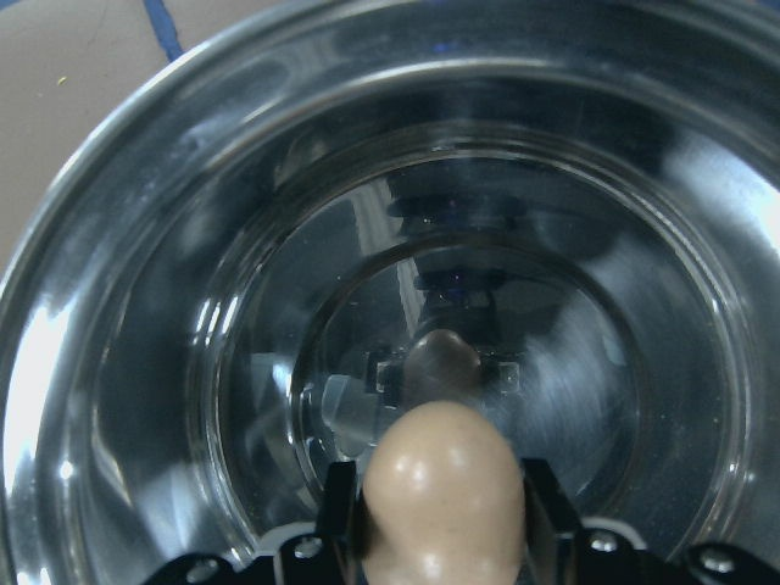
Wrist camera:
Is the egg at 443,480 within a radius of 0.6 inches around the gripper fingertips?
No
